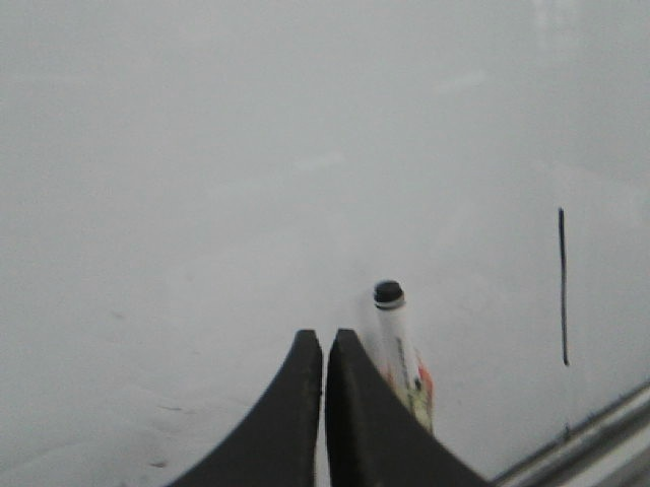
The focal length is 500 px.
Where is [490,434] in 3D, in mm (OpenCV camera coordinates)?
(105, 136, 324)

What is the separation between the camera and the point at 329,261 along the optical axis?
248 millimetres

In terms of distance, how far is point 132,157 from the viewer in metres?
0.200

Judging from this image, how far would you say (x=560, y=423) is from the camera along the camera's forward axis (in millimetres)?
353

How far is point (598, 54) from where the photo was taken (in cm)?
30.0

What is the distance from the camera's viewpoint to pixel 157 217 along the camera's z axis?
0.684 feet

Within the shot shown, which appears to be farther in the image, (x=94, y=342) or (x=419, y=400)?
(x=419, y=400)

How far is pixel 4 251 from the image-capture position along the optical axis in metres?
0.188

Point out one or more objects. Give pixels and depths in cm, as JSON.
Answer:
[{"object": "marker", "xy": [397, 335], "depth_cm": 24.6}]

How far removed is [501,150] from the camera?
0.921 ft

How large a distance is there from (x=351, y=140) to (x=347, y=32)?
0.048 metres

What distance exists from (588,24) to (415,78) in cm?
12.3

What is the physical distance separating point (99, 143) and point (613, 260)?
32.4cm

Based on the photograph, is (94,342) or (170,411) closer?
(94,342)

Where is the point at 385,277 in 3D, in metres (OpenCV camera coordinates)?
(0.032, 0.029, 0.264)

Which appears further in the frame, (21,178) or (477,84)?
(477,84)

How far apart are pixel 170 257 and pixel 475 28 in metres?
0.189

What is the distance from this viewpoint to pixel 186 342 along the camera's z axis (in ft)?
0.736
